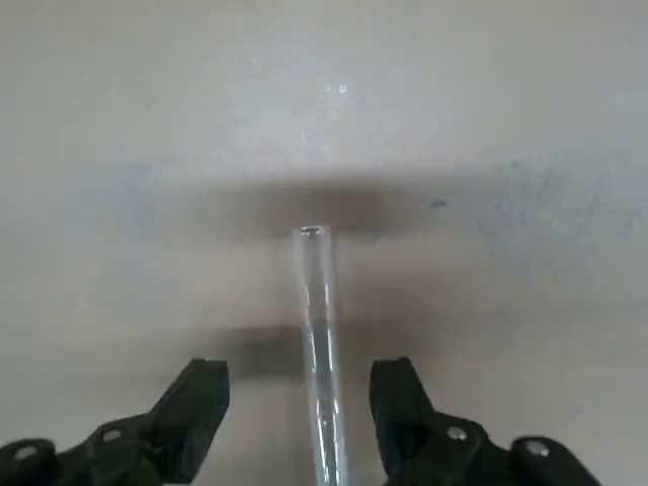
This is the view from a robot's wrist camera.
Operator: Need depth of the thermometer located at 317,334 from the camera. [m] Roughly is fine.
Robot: ~0.20 m
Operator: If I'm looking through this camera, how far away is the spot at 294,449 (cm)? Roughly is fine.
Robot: ~22 cm
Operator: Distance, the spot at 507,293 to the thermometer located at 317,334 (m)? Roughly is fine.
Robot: ~0.10 m
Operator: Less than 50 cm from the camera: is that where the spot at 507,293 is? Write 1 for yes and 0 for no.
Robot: 1
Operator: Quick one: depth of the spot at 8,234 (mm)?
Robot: ~195 mm
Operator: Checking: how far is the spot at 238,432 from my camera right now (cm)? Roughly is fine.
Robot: ~21 cm
